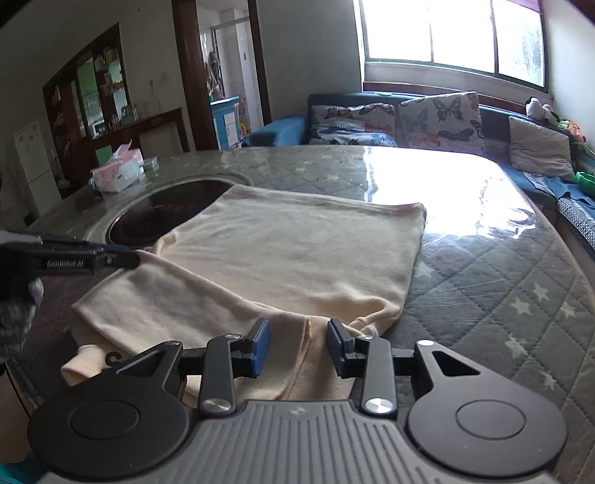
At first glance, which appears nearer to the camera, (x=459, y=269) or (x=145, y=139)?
(x=459, y=269)

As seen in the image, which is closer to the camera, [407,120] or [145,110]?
[407,120]

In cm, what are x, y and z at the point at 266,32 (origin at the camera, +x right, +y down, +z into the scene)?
(-24.2, -181.6, 166.2)

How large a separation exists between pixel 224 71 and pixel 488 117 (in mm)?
3878

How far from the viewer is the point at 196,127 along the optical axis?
238.8 centimetres

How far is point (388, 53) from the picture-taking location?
206.9cm

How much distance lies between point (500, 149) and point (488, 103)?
65.7 cm

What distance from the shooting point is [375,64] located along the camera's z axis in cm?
208.0

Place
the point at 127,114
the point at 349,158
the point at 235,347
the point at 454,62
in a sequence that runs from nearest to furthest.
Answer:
the point at 235,347
the point at 349,158
the point at 454,62
the point at 127,114

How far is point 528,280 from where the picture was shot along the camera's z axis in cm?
20.0

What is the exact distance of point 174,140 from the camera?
2.411 m

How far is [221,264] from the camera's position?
0.263 metres

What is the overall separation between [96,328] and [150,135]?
2806 mm

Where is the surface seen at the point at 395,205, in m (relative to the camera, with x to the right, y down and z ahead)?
(0.119, -0.064, 0.314)

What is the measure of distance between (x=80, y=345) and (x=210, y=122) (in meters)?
2.812

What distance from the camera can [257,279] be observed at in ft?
0.786

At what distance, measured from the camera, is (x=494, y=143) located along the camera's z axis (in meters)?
1.511

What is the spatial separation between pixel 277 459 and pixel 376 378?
41mm

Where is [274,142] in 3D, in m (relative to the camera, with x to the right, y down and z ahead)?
(-0.120, -0.631, 1.413)

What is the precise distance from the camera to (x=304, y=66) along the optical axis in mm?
1785

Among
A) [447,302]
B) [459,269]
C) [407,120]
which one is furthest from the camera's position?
[407,120]

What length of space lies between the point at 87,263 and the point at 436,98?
6.687 feet

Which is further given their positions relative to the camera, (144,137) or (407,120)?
(144,137)
